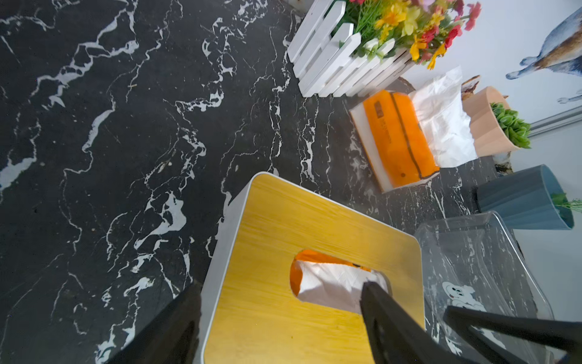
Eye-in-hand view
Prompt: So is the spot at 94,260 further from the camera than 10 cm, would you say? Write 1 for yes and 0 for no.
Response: 1

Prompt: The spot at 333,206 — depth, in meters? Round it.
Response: 0.19 m

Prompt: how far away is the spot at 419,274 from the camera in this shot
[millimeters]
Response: 216 mm

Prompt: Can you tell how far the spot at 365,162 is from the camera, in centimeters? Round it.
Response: 37 cm

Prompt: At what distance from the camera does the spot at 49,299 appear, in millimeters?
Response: 158 mm

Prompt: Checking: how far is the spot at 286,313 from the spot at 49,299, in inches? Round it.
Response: 7 in

